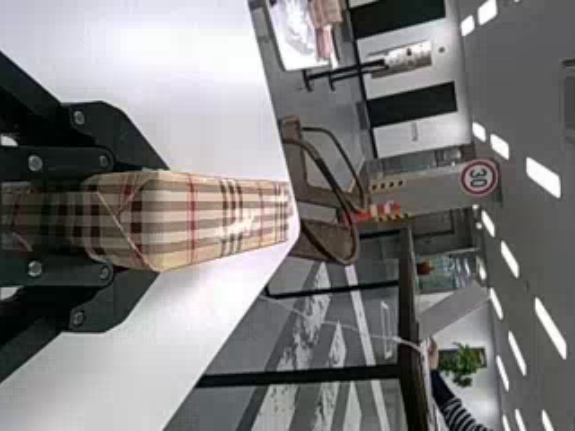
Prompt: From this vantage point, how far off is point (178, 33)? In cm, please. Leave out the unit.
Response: 43.9

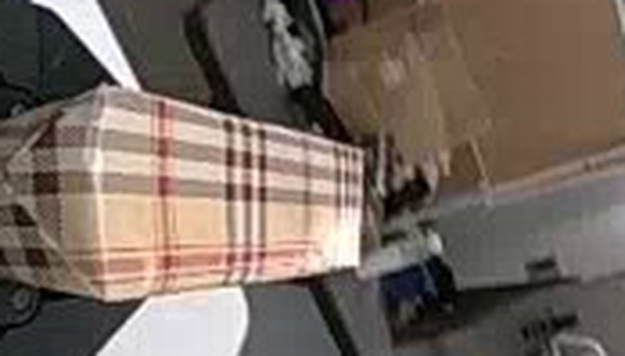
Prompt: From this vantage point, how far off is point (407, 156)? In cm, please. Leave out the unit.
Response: 196.4

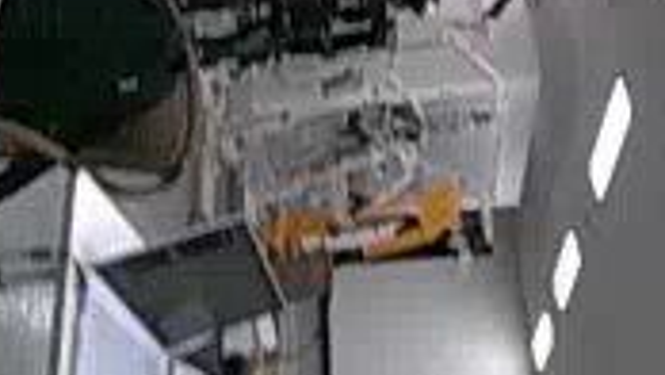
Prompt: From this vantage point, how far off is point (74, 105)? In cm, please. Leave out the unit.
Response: 140.1

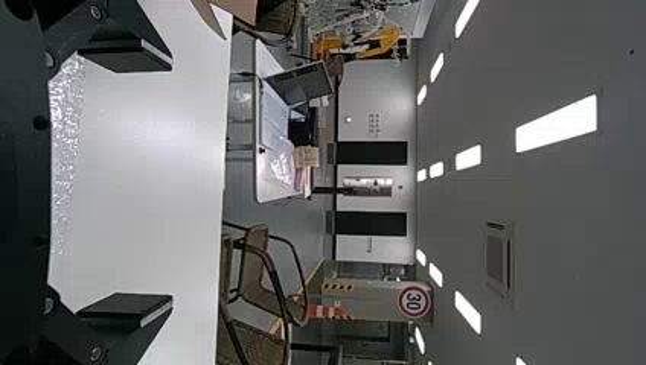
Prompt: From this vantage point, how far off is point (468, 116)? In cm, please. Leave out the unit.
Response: 533.4

